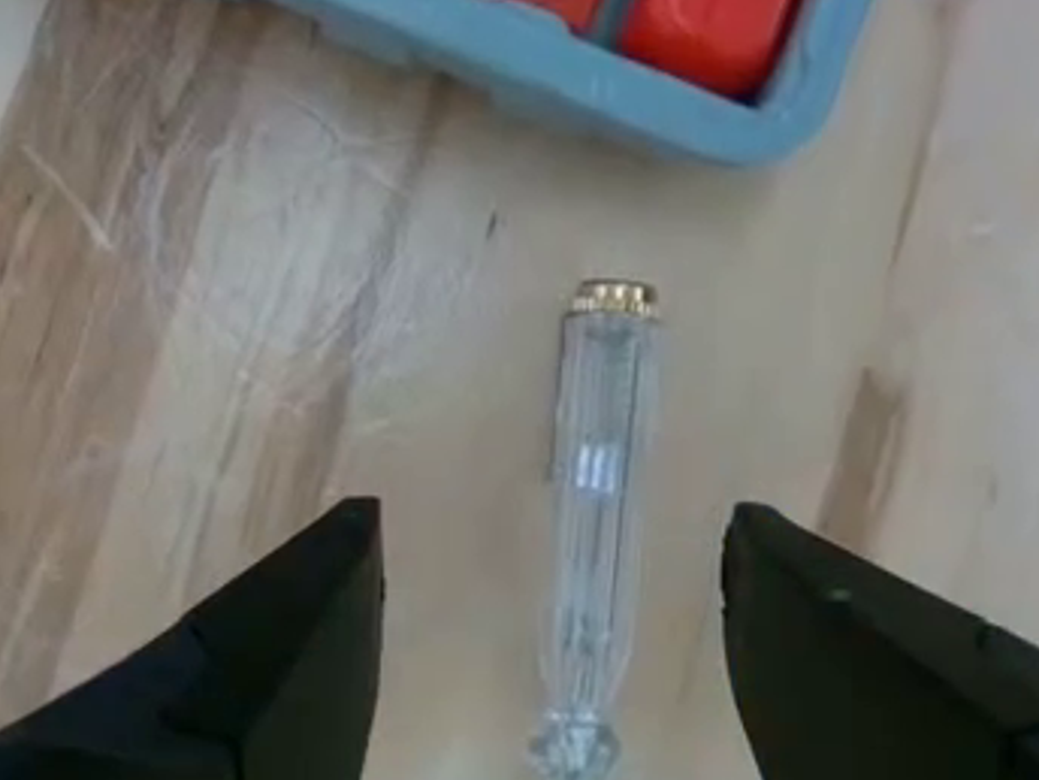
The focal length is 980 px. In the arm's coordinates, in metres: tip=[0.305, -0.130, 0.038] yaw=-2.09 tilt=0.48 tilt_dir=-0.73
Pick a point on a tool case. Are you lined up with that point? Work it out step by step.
Tool case: pixel (394, 4)
Going straight down, the gripper lands at: (515, 540)
Offset right in the picture ≈ -0.019 m
Offset up in the picture ≈ 0.069 m
Picture right, in the arm's axes = (cos(yaw), sin(yaw)) = (cos(-2.09), sin(-2.09)) = (-0.496, -0.868)
Picture up, in the arm's axes = (-sin(yaw), cos(yaw)) = (0.868, -0.496)
Move = offset right × picture right + offset up × picture up = -0.019 × (-0.496, -0.868) + 0.069 × (0.868, -0.496) = (0.069, -0.018) m
Target = tip + move = (0.305, -0.130) + (0.069, -0.018) = (0.374, -0.148) m
Length of the move = √(0.069² + (-0.018)²) = 0.071 m
Lined up (within 0.02 m)? 0.071 ≥ 0.02, so no
